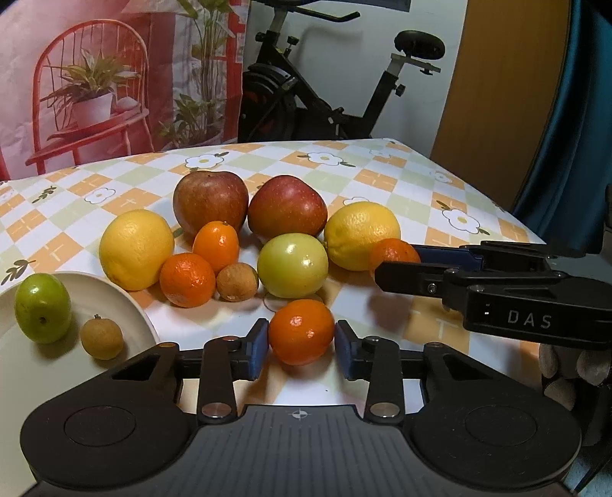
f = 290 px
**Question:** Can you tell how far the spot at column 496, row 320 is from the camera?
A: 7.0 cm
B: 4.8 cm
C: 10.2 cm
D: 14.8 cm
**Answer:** C

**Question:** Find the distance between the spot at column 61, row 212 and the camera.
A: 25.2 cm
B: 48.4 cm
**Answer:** A

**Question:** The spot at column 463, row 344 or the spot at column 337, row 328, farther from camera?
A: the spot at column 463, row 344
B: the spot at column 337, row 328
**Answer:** A

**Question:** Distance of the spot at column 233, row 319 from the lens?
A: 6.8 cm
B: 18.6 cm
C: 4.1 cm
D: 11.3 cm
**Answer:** B

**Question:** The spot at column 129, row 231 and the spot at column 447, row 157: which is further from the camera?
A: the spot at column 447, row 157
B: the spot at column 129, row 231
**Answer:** A

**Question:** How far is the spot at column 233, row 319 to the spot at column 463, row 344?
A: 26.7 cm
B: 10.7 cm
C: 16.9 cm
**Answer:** C

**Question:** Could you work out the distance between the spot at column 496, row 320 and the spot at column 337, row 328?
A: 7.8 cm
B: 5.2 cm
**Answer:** A

